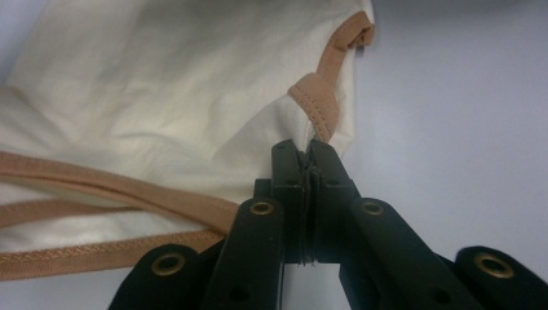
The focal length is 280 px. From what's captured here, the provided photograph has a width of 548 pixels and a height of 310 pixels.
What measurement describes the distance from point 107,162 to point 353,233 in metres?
0.12

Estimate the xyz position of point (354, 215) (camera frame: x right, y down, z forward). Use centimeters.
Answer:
(2.0, 1.5, 6.9)

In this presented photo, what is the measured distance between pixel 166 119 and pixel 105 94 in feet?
0.15

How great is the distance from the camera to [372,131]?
5.75 inches

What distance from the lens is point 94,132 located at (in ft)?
0.47

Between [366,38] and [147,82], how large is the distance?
13.0 cm

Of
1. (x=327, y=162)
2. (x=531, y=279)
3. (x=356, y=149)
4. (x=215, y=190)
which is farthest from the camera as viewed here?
(x=356, y=149)

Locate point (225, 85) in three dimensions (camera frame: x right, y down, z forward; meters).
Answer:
(-0.025, -0.037, 0.149)

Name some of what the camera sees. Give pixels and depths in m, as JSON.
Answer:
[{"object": "cream cloth", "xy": [160, 97], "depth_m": 0.157}]

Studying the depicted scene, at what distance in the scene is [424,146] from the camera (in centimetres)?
13.9

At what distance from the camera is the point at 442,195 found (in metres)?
0.13

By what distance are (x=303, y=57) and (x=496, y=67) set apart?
10.7 centimetres

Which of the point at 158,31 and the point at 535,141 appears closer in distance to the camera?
the point at 535,141

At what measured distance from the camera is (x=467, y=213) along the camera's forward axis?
0.406 ft

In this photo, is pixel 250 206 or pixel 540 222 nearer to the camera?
pixel 250 206

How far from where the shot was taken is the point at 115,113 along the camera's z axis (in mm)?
153

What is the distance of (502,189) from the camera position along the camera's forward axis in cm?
12.5

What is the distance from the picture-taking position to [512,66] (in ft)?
0.49
